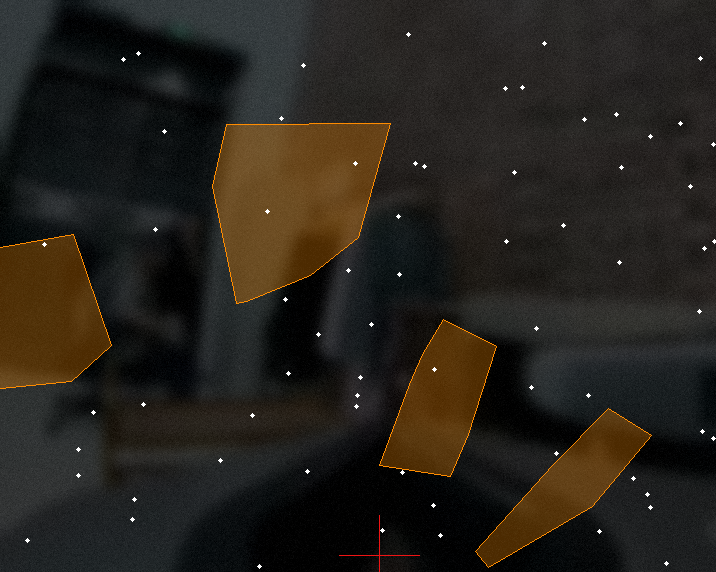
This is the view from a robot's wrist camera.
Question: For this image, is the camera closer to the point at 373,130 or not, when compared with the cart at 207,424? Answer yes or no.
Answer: No

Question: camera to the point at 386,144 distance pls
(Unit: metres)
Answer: 2.0

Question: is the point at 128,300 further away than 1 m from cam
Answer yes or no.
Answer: Yes

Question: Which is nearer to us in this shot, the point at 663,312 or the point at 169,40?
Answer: point at 663,312

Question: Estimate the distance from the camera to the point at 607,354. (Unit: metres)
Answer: 0.1

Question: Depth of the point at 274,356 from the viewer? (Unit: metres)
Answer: 2.0

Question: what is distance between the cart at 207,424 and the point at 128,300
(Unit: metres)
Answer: 1.4

